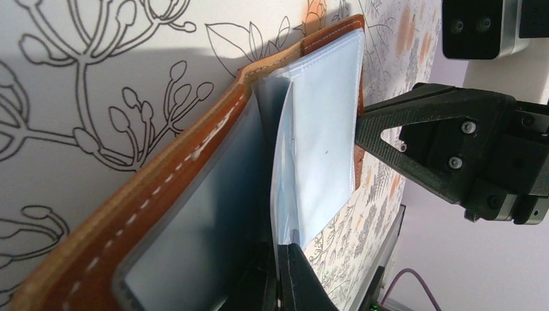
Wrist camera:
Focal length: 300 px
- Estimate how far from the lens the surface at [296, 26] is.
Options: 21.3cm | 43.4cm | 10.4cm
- 10.4cm
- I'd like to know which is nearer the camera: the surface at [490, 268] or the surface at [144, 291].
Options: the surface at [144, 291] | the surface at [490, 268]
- the surface at [144, 291]
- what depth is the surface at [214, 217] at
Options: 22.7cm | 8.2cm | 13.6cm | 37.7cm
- 8.2cm
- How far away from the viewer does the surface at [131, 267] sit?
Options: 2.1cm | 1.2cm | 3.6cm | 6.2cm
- 6.2cm
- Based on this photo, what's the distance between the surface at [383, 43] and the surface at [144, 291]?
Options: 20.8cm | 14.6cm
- 20.8cm
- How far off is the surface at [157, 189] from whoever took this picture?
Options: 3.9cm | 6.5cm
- 6.5cm
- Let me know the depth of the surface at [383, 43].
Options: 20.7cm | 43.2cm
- 20.7cm
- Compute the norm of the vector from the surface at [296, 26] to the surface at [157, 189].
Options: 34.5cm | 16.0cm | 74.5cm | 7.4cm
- 7.4cm
